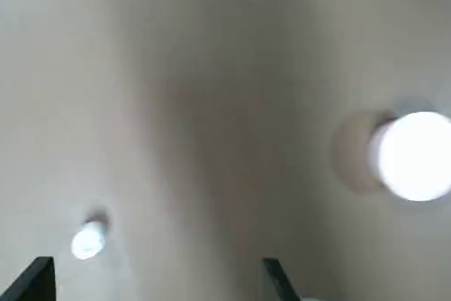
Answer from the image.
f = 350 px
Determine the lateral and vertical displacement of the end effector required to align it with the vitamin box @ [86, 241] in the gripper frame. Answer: left by 11.0 cm, then down by 9.8 cm
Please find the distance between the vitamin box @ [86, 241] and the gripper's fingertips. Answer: 30.0 cm
